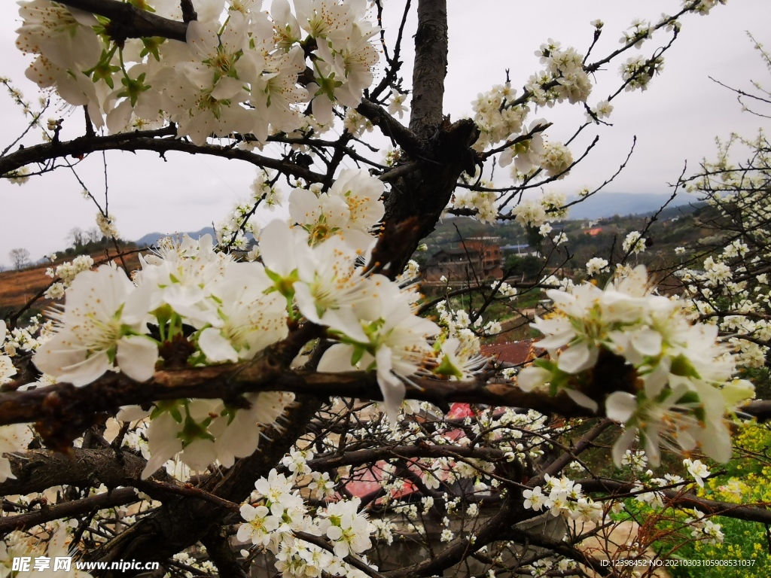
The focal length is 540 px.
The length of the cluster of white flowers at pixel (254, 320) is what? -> Maybe 107mm.
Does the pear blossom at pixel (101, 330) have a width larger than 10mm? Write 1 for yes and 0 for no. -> 1
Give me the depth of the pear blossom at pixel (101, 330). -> About 119mm.
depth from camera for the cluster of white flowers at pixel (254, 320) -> 125mm or so.
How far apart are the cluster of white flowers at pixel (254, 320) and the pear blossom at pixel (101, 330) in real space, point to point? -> Roughly 33mm in a straight line.
